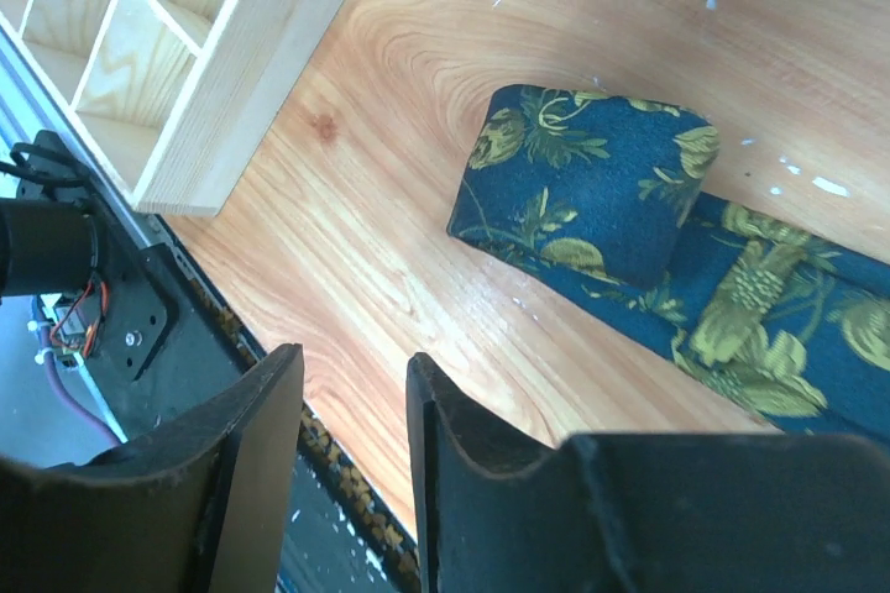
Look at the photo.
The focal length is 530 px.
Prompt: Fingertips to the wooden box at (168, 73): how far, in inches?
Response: That's about 9.5 inches.

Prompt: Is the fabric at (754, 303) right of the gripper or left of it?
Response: Right, as far as I can tell.

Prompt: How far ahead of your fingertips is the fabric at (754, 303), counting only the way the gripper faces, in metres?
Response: The fabric at (754, 303) is 0.018 metres ahead.

